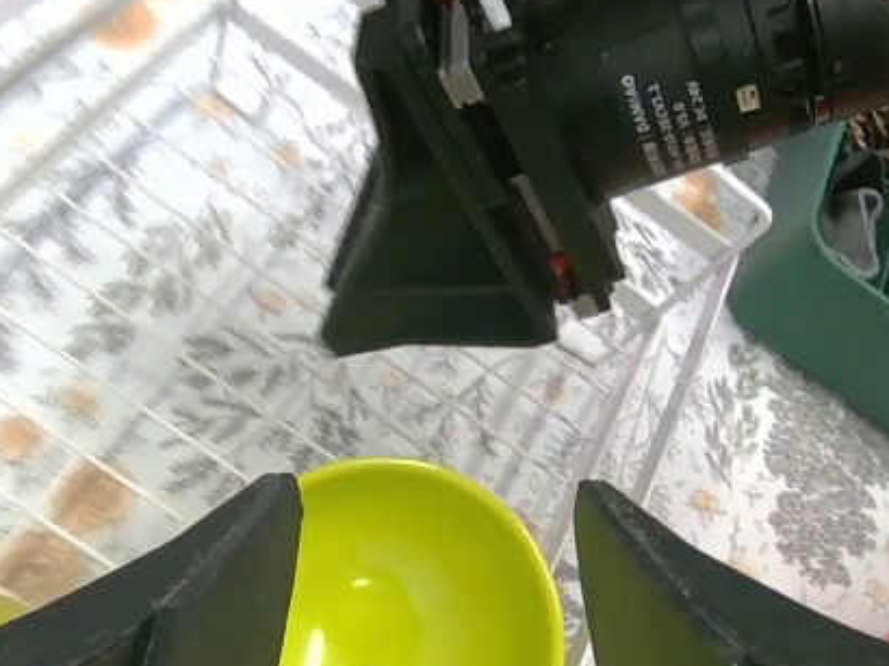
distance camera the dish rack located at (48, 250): 37.4 cm
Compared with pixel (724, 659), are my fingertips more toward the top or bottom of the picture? top
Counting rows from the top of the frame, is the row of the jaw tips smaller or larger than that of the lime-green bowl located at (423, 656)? smaller
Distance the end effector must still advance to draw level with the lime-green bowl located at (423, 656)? 3.2 cm
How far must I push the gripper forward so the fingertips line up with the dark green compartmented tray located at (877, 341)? 23.8 cm
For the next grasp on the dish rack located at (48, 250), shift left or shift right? left
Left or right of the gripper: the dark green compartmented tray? right
